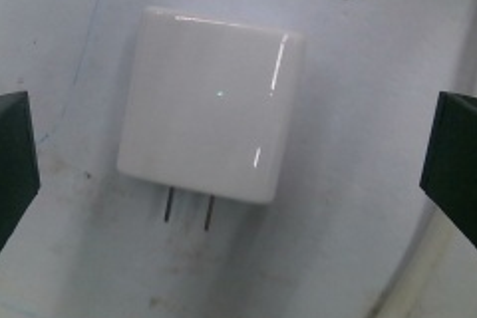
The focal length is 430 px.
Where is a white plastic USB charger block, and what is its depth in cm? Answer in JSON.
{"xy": [215, 68], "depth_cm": 13.4}
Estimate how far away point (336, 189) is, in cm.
14.0
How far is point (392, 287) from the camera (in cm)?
14.2
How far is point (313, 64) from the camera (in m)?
0.14
